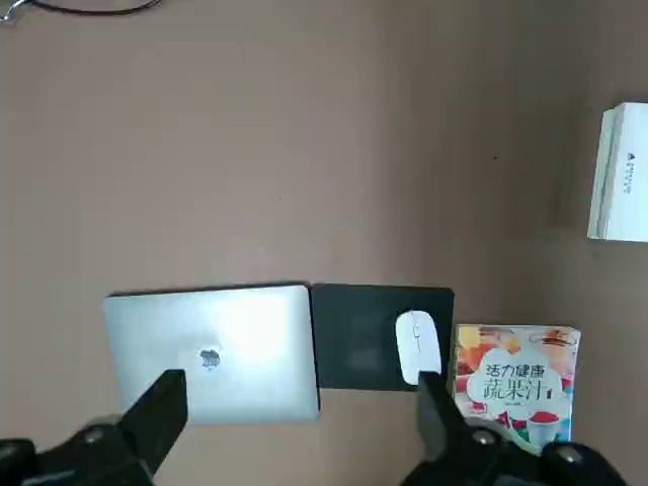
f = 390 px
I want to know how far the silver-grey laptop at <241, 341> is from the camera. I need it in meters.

0.577 m

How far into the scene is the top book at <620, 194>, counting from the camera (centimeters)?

49.5 cm

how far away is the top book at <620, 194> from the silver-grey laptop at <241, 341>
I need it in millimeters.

545 mm

